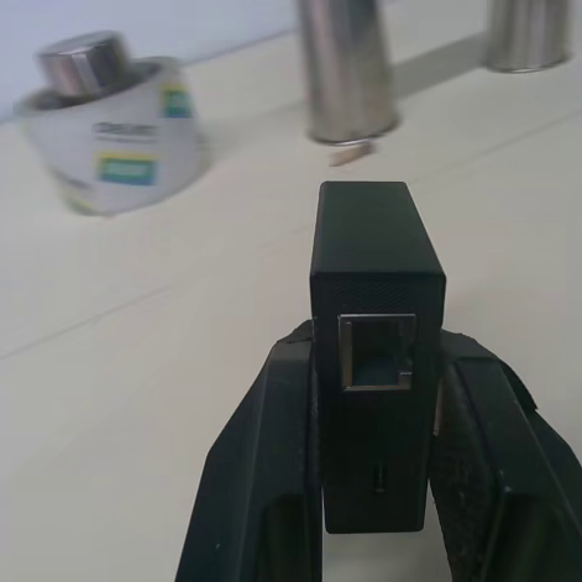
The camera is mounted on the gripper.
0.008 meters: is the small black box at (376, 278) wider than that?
yep
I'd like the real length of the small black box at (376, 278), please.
0.069 meters
